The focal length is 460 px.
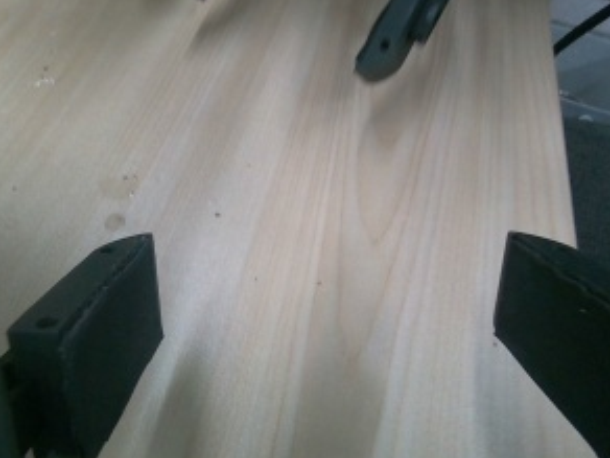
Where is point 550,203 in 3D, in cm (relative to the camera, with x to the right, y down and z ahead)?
(9.1, -0.9, 17.2)

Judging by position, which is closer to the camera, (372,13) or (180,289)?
(180,289)

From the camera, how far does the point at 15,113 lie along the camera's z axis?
6.06 inches

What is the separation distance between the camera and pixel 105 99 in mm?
164

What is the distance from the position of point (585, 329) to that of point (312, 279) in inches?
3.11

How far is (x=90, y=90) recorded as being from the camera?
0.17m

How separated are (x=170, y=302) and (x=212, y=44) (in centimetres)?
11.4

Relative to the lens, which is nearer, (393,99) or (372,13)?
(393,99)

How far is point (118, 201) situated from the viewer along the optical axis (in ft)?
0.47

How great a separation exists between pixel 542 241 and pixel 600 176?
0.720 ft

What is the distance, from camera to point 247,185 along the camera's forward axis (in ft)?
0.51

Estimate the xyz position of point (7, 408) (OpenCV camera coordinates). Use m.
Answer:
(-0.034, 0.021, 0.050)

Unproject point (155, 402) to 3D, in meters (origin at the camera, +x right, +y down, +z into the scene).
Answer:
(-0.039, 0.045, 0.116)

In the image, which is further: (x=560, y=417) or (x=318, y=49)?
(x=318, y=49)

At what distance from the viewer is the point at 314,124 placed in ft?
0.57

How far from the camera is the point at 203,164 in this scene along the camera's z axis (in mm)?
156

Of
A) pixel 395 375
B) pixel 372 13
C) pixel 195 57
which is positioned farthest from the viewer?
pixel 372 13

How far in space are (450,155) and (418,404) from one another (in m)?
0.09

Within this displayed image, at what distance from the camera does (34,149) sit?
0.15 metres

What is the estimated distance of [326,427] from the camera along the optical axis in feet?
0.39

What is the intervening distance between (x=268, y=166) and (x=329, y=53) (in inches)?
2.70

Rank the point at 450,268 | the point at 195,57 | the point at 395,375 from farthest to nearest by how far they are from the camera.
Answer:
the point at 195,57 → the point at 450,268 → the point at 395,375

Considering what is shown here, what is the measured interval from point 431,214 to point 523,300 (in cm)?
7.4
